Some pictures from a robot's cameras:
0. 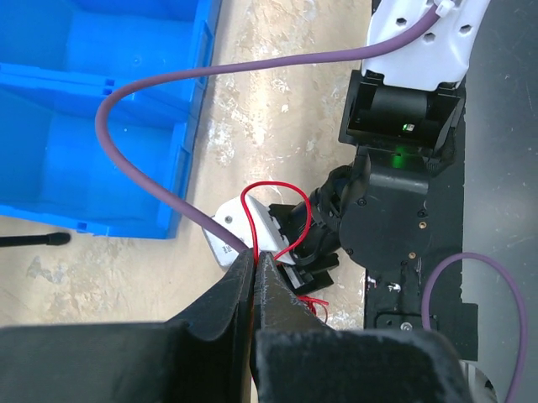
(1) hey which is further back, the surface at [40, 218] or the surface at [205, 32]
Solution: surface at [205, 32]
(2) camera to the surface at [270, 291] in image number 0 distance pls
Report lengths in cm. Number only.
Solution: 9.5
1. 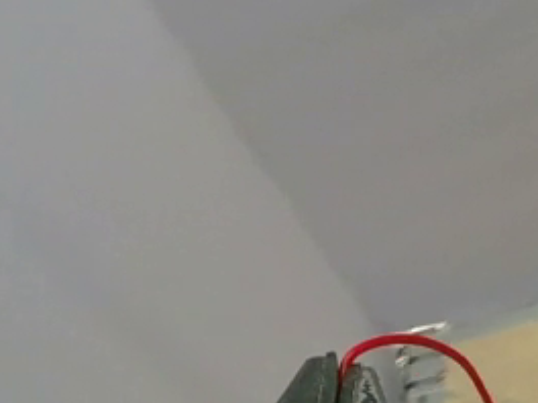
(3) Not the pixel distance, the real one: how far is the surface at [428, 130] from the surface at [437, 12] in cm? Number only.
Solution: 9.9
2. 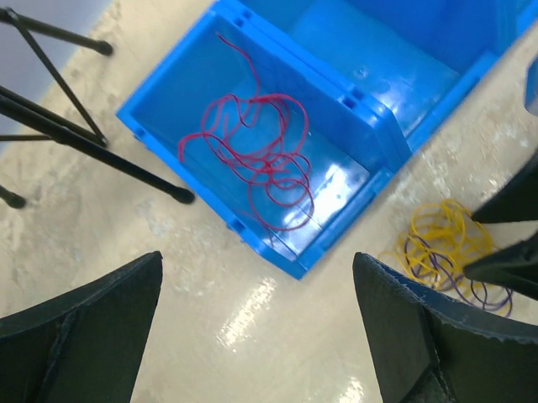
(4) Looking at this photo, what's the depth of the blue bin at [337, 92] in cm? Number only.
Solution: 28.1
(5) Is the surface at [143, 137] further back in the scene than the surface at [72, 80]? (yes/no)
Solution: No
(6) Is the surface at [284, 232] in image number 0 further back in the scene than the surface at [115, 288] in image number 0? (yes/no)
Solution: No
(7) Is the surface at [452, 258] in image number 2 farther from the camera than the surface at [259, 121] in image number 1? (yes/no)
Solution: No
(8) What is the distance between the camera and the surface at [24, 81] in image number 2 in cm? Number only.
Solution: 48.0
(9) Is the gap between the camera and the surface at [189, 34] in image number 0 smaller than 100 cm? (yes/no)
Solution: Yes
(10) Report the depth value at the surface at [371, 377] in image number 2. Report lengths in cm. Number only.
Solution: 34.2
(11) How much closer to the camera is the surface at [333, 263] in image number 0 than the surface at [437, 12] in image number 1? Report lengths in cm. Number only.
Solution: 23.4
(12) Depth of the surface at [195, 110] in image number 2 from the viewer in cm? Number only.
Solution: 39.0
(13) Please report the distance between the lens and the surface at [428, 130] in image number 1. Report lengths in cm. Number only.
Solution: 61.9
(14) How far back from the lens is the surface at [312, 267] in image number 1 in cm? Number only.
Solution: 68.5
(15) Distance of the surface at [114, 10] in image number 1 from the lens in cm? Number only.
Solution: 55.4
